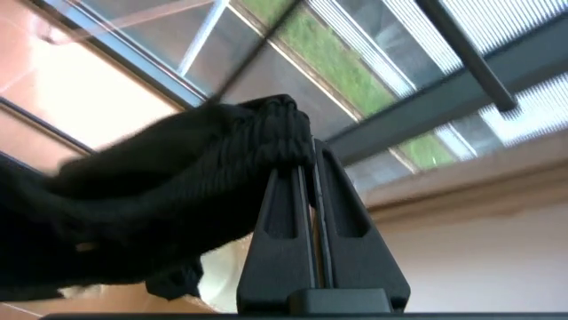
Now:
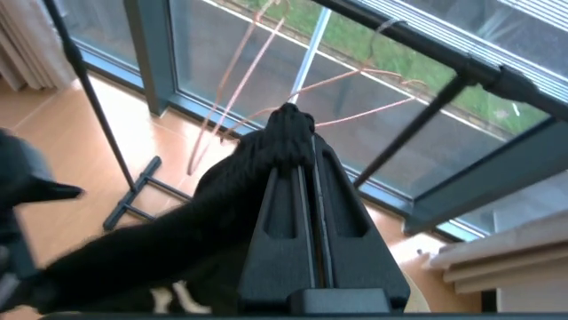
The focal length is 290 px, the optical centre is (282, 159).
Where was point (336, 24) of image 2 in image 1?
out of view
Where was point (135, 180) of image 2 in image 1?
out of view
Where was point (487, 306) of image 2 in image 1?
hidden
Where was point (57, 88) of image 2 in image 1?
out of view
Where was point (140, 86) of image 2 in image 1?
out of view
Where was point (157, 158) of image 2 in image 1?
out of view
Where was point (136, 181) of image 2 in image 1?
out of view
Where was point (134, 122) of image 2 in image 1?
out of view
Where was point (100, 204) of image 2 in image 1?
out of view
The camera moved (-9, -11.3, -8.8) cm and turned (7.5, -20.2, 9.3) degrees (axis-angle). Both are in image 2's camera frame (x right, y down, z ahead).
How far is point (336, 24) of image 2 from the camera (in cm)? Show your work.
Same point in image 1: out of view, so can't triangulate
Depth by eye ≈ 88.4 cm
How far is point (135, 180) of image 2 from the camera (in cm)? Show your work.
Same point in image 1: out of view, so can't triangulate
Depth by eye ≈ 129.7 cm
